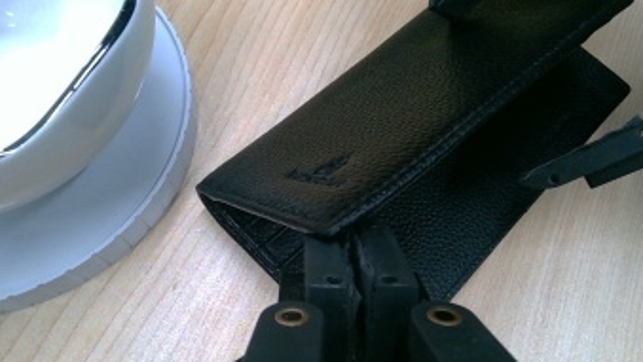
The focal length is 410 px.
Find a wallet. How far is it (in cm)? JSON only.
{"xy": [478, 95], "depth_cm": 11.3}
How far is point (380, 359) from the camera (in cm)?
8.0
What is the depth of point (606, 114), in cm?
19.6
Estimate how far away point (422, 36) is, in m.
0.170
